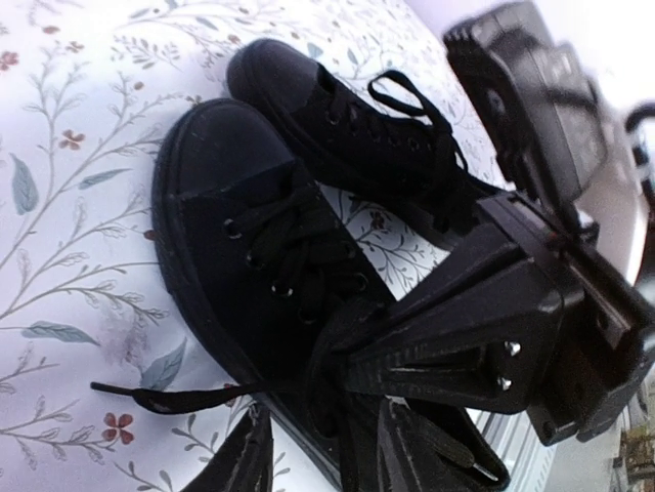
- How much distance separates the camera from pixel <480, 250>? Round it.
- 12 centimetres
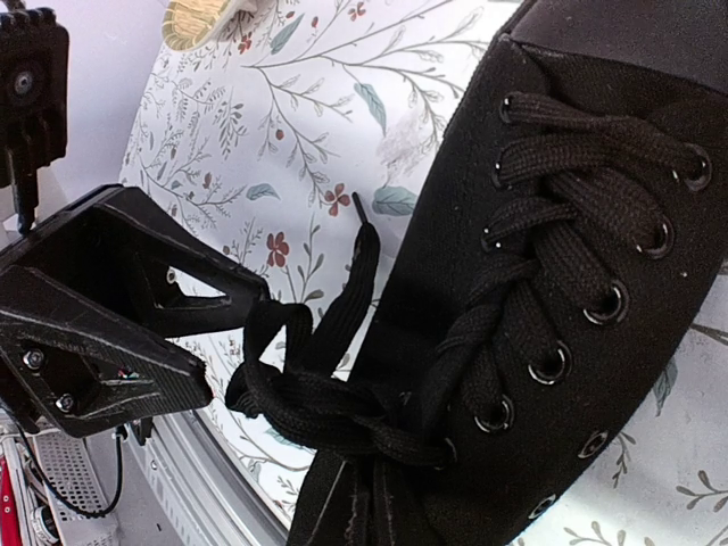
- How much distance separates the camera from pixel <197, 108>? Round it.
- 27 centimetres
